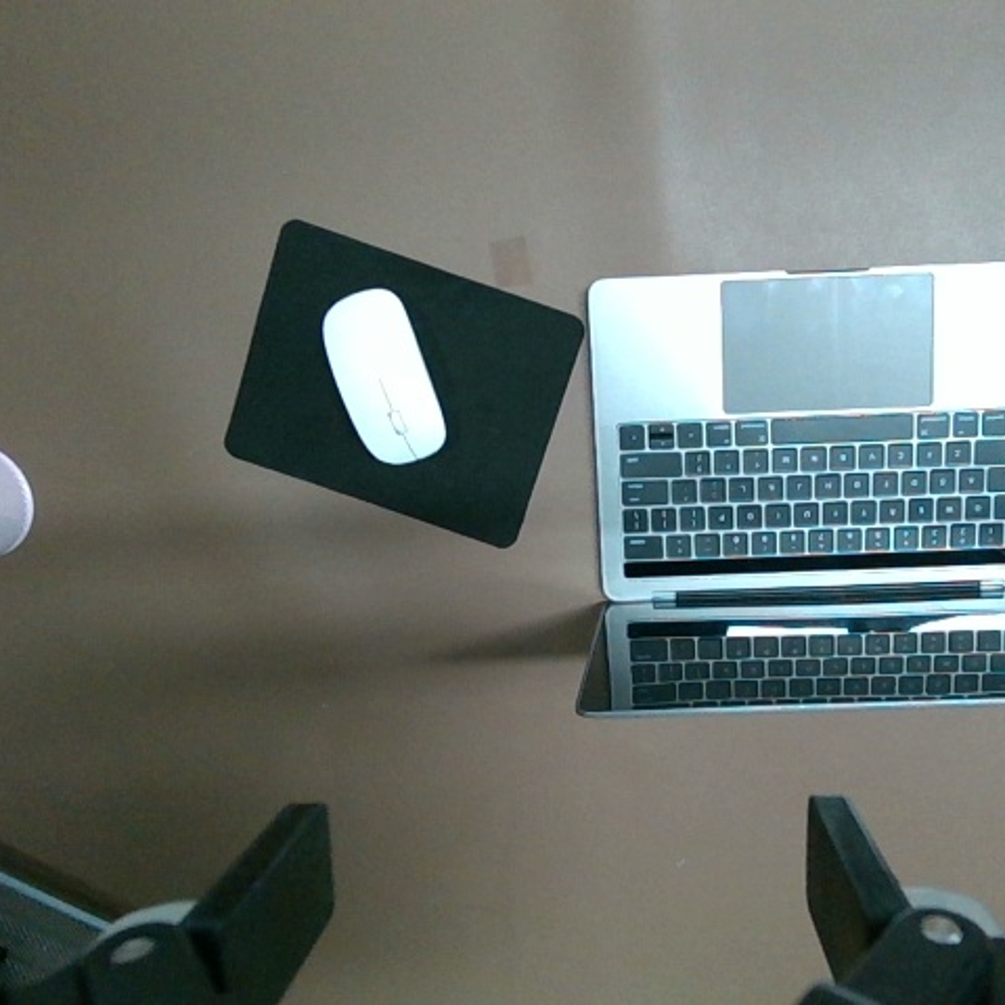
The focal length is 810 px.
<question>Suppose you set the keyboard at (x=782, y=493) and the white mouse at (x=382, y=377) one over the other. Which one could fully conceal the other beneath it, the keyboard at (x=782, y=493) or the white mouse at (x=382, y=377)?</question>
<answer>The keyboard.</answer>
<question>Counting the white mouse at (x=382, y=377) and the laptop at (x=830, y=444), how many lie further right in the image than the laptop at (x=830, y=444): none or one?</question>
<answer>None.</answer>
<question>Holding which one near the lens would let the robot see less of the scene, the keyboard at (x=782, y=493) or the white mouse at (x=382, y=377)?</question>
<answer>The keyboard.</answer>
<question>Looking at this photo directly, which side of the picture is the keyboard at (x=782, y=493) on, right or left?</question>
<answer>Right.</answer>
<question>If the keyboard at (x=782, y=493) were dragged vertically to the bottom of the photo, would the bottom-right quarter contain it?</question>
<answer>Yes.</answer>
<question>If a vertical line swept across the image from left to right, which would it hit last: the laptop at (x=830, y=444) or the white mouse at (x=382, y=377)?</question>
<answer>The laptop.</answer>
